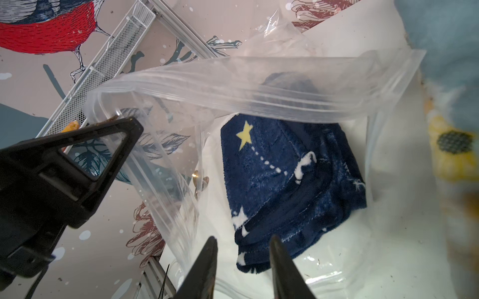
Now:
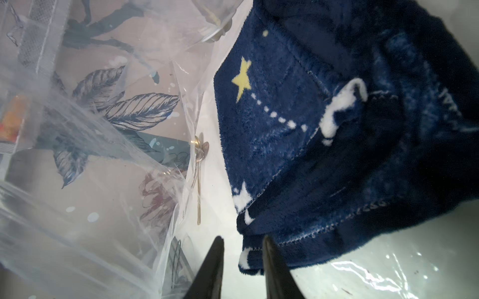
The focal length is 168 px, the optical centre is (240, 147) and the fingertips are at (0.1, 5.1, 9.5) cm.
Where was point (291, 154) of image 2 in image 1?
[277, 188]
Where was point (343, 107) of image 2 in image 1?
[305, 164]
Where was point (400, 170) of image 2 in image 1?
[330, 197]
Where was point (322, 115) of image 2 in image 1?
[296, 167]
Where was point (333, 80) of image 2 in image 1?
[302, 149]
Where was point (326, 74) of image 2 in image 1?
[298, 145]
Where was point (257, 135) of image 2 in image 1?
[254, 174]
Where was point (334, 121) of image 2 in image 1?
[301, 171]
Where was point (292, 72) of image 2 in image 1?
[279, 139]
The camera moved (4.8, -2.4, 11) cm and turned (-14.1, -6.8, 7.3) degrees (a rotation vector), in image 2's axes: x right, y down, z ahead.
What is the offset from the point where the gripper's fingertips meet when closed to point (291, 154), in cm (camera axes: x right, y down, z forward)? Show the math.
Match in image 1: (277, 188)
Lens distortion: small, but non-square pixels can throw off triangulation
Depth ≈ 18.4 cm
Right of the camera = (x - centre x) × depth / focal length = (291 - 240) × 18.4 / 168 = 5.6 cm
Down from the camera = (y - centre y) × depth / focal length = (154 - 147) × 18.4 / 168 = 0.8 cm
Offset = (right, down, depth) - fingertips = (5.6, 0.8, 18.4) - (0.1, 5.1, 9.5) = (5.5, -4.3, 8.9) cm
Between the fingers? no
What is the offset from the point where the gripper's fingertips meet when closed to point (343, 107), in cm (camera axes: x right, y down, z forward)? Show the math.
Match in image 1: (305, 164)
Lens distortion: small
With the camera's turn undone = (305, 164) rotated by (14.1, 6.8, -7.3) degrees = (329, 112)
Shift in x = 329 - 343 = -14 px
Pixels from centre = 329 - 240 = 89 px
Depth = (focal length × move right - pixels from centre × move ahead) / shift = (168 × 4.8 - 89 × 11) / (-14) = (806.4 - 979) / (-14) = -172.6 / (-14) = 12.3 cm
Right of the camera ≈ 7.5 cm
Down from the camera ≈ -2.8 cm
Offset = (right, down, depth) - fingertips = (7.5, -2.8, 12.3) - (0.1, 5.1, 9.5) = (7.4, -7.9, 2.8) cm
Between the fingers? no
